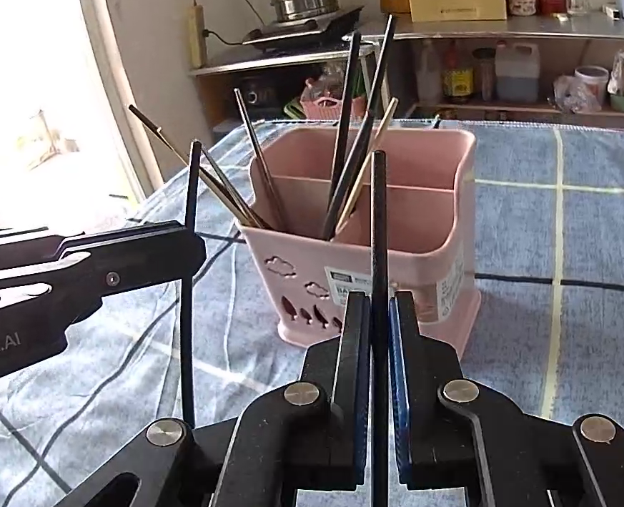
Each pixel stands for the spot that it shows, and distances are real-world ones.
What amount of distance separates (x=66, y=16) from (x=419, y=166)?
152.9 centimetres

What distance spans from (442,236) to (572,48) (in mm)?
1469

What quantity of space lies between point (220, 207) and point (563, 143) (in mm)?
445

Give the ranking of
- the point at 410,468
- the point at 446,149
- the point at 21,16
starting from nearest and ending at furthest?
the point at 410,468 → the point at 446,149 → the point at 21,16

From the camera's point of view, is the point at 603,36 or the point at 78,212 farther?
the point at 78,212

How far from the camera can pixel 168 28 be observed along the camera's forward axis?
1.383 m

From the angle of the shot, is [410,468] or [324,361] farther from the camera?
[324,361]

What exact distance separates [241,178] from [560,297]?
44.4cm

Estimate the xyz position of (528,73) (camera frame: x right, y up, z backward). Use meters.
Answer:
(0.735, 0.609, -1.284)

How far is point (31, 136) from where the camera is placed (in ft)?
11.224

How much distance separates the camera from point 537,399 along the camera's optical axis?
24.9cm

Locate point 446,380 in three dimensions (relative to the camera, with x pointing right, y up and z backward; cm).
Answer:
(2.7, -2.7, -8.6)

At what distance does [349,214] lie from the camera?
0.926 ft

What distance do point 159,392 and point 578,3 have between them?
5.077 feet

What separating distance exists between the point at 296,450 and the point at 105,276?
9.6 cm

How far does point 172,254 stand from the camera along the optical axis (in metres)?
0.159

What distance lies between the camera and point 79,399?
0.341 meters

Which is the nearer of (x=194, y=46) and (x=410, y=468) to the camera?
(x=410, y=468)

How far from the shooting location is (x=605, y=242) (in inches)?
13.06

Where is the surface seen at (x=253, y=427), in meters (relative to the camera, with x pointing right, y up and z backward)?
(-0.011, -0.031, -0.075)

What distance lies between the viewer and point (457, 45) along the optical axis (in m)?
1.366

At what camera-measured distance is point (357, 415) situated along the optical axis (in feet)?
0.262

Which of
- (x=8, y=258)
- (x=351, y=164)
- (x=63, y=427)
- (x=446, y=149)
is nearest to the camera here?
(x=8, y=258)
